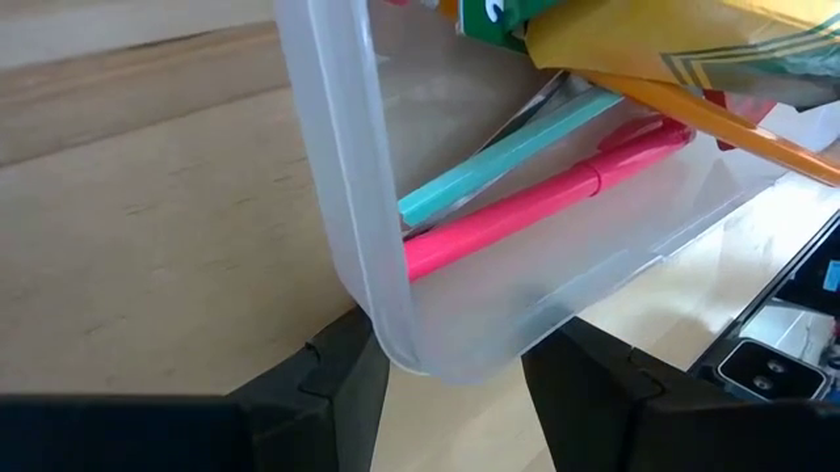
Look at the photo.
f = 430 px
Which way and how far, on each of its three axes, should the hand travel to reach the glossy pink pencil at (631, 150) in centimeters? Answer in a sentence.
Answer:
Head 4.7cm right, 3.9cm up and 2.1cm forward.
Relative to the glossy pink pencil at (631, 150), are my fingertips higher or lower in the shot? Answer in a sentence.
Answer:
In the shot, the fingertips appear lower than the glossy pink pencil at (631, 150).
